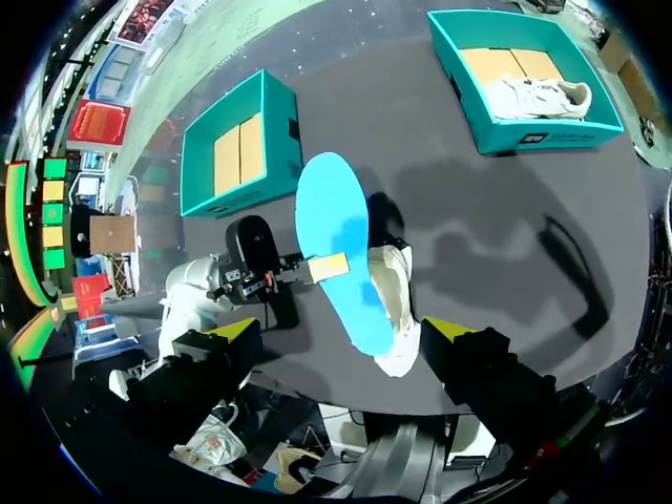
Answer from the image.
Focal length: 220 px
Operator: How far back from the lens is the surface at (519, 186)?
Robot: around 33.0 cm
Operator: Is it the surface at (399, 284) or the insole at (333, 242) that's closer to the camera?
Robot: the insole at (333, 242)
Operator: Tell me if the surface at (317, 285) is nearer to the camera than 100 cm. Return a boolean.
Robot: true
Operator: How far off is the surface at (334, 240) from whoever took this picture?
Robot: around 24.5 cm
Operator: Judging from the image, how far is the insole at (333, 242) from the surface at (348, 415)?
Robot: around 92.7 cm
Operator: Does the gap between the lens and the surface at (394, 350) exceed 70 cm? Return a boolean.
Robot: false
